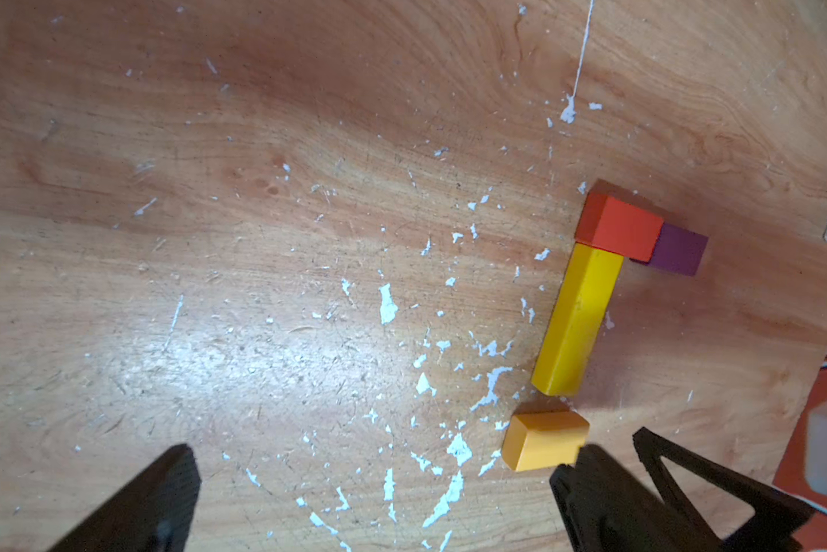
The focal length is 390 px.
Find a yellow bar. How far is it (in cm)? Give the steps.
Location: (592, 265)
Edge pixels: (549, 395), (600, 250)
Size in pixels = √((600 - 549)² + (395 - 250)²) = 154 px
Real size ≈ 8.9 cm
Depth = focal length × real size / size in pixels = 390 × 8.9 / 154 = 22.5 cm
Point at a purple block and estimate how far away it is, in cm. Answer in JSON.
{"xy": [680, 246], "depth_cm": 26.1}
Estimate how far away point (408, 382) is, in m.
0.208
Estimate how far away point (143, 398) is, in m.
0.153
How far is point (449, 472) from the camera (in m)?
0.239
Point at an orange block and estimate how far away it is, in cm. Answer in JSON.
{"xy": [615, 226], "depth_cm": 22.9}
